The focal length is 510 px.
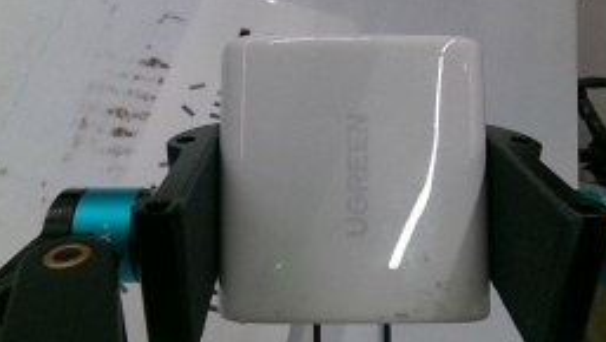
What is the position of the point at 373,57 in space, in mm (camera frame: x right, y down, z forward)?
(12, -19, 87)

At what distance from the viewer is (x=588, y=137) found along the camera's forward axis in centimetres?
97.1

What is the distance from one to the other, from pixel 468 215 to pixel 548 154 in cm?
21.7

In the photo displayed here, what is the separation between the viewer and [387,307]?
0.09m

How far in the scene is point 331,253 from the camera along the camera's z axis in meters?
0.09

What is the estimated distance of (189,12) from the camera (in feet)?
0.98

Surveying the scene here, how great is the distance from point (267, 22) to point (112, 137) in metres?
0.10

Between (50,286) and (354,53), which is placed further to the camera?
(354,53)

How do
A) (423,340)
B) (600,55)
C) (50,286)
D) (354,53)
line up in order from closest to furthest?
(50,286) < (354,53) < (423,340) < (600,55)

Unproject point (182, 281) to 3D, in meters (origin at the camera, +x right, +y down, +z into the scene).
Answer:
(-0.017, 0.016, 0.074)

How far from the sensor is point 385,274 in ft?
0.29

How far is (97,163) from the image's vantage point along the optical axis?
0.26 metres

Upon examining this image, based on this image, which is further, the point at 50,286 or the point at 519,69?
the point at 519,69

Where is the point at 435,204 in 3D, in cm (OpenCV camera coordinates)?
(2.3, 0.6, 8.8)

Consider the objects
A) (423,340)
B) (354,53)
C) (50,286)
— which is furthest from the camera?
(423,340)

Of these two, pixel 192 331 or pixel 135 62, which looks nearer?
pixel 192 331

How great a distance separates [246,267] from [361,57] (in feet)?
0.14

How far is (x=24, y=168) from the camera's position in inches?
9.96

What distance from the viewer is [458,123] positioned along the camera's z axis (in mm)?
90

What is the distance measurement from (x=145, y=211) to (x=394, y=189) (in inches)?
1.61

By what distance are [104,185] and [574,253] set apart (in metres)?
0.23

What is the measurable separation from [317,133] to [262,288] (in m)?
0.03

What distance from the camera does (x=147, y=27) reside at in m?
0.29
